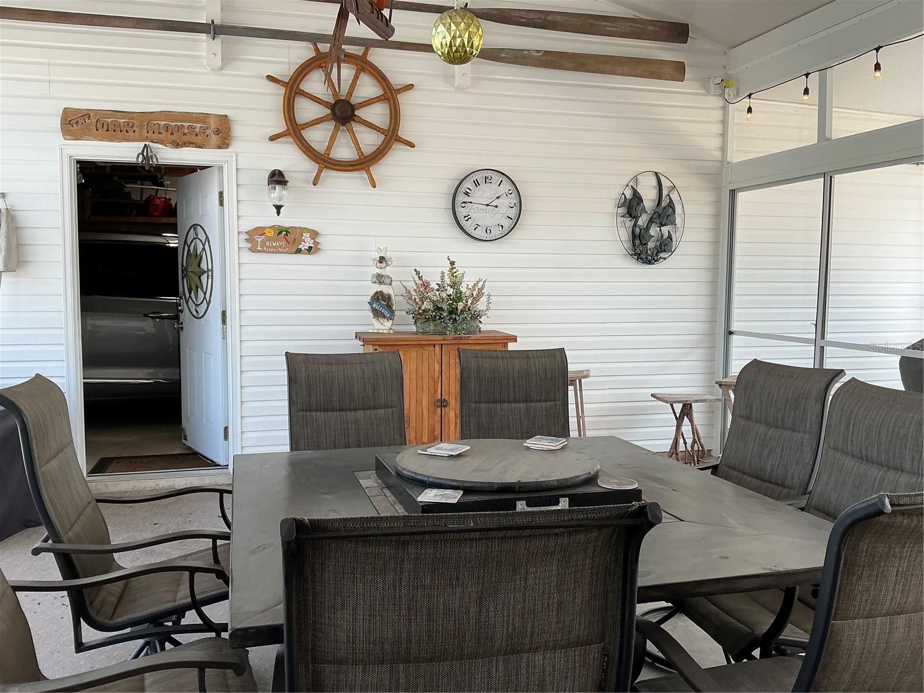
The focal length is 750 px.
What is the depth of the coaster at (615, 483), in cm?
214.2
